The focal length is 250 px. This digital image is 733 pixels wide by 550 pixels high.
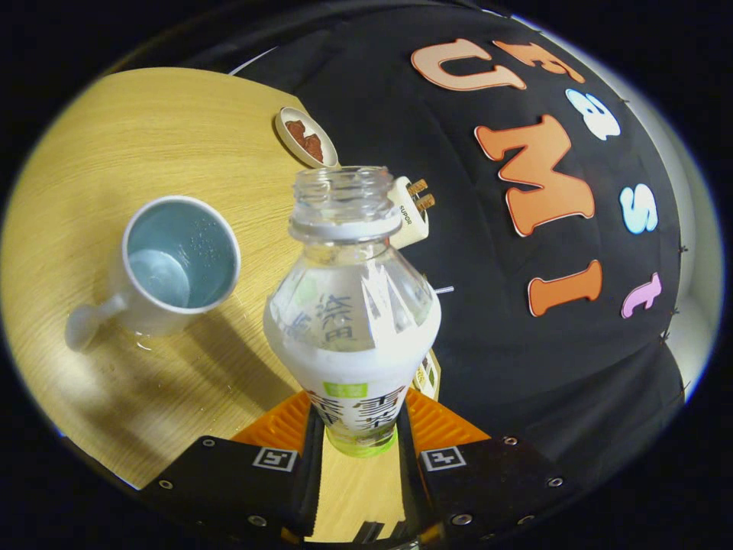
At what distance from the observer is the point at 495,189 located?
55.1cm

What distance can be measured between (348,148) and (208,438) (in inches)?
29.12

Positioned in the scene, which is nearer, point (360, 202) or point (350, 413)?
point (360, 202)

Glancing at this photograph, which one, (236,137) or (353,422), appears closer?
(353,422)

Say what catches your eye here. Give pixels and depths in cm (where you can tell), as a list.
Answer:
- uncapped juice bottle (353, 320): 6.4 cm
- mug (174, 263): 17.0 cm
- table (117, 153)

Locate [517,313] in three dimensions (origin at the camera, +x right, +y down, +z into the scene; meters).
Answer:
(0.457, 0.129, 0.652)

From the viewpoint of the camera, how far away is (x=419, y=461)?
63 millimetres

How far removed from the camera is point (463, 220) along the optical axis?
23.94 inches

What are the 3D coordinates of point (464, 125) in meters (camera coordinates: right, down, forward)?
(0.257, -0.451, 0.506)

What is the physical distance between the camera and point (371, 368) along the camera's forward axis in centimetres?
6.3

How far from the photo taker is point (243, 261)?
0.866 ft

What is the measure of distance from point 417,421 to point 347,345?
7.2 centimetres

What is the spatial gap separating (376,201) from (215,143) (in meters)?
0.361

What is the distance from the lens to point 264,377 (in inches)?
8.73

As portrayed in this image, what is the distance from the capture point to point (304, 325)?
0.066m

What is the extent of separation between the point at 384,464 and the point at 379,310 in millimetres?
450

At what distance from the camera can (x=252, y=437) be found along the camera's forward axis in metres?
0.076

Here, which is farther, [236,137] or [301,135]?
[301,135]
